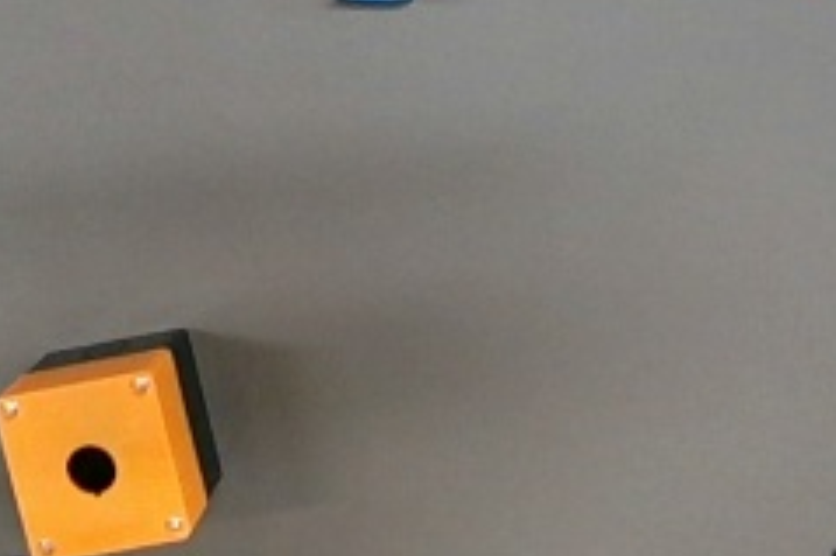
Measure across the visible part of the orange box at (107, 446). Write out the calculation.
Actual size ≈ 8.9 cm
Opposite edges: (86, 349), (130, 547)
Size in the image = √((130 − 86)² + (547 − 349)²) = 203 px
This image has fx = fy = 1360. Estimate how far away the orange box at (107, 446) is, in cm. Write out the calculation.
Depth = focal length × actual size / size in the image = 1360 × 8.9 / 203 = 59.6 cm
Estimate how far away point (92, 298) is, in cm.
63.9
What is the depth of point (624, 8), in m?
0.62
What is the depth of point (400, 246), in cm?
63.4
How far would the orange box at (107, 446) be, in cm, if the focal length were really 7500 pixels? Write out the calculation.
Depth = focal length × actual size / size in the image = 7500 × 8.9 / 203 = 328.8 cm
